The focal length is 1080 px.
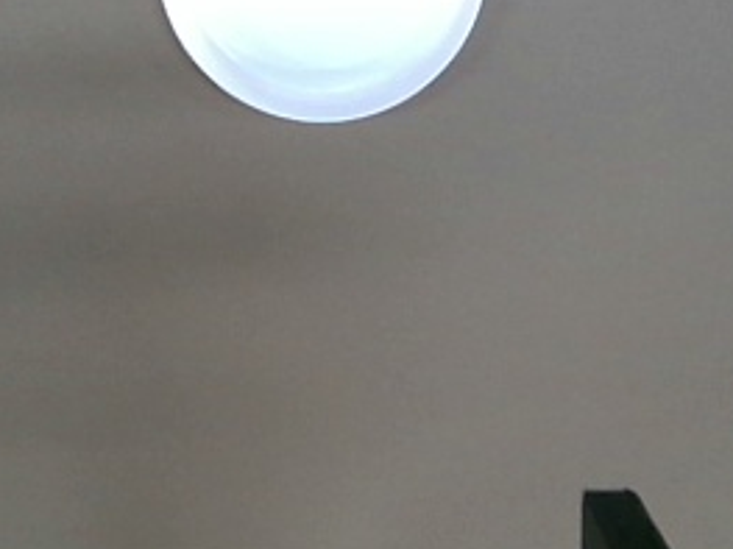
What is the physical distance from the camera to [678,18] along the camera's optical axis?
23.96 inches

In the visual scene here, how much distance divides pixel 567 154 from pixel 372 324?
0.156 m

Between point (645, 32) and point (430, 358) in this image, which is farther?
point (430, 358)

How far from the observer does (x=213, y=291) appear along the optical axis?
66.1cm

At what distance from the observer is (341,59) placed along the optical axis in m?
0.613

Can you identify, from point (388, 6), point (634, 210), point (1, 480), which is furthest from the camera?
point (1, 480)

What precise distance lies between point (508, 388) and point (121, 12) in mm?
326

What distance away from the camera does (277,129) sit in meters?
0.629

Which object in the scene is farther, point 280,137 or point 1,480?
point 1,480

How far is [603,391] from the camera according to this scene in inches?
26.87

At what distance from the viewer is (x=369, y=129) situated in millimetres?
629

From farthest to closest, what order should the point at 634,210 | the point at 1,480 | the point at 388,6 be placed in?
1. the point at 1,480
2. the point at 634,210
3. the point at 388,6

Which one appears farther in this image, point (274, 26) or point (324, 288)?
point (324, 288)

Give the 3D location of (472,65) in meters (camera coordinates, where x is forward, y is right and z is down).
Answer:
(0.617, 0.061, -0.121)

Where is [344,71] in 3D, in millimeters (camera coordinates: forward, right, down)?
(615, -13, -118)

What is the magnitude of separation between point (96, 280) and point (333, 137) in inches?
6.66

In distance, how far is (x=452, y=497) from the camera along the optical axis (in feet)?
2.315

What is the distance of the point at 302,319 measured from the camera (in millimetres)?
667

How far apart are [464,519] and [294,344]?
158 mm

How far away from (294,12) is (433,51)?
3.25 inches

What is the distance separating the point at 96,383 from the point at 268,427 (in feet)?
0.363

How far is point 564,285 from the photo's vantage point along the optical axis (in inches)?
26.00

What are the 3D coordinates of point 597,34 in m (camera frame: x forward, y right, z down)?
(0.611, 0.133, -0.138)
